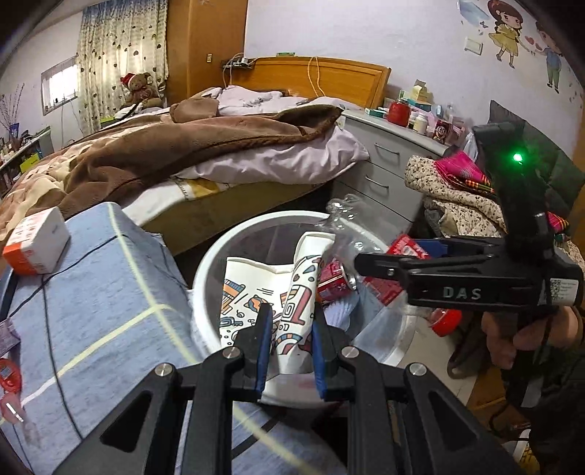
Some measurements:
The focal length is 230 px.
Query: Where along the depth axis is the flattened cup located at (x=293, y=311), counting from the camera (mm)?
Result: approx. 106 millimetres
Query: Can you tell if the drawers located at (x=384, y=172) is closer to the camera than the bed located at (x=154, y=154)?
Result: no
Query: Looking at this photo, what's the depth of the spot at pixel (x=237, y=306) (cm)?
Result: approx. 12.2 centimetres
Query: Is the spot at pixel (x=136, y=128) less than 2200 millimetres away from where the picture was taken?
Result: yes
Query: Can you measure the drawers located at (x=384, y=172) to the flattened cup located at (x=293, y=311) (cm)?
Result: approx. 76.3 centimetres
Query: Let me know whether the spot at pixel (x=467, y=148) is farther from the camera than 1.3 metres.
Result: no
